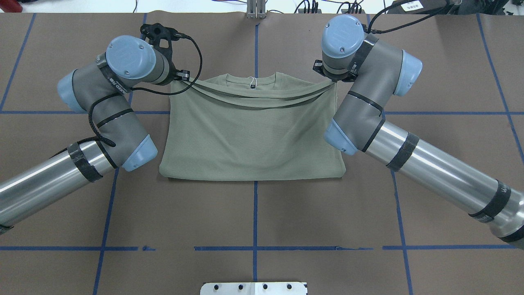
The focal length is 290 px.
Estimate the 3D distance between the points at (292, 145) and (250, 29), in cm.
46.6
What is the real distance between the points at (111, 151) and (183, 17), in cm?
67.6
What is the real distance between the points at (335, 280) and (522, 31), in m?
1.103
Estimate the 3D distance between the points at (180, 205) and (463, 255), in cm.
77.2
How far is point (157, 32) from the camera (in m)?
0.649
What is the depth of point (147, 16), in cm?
102.7
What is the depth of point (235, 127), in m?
0.866
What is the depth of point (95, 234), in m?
0.762
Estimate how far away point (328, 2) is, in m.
1.204
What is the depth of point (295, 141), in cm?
84.9
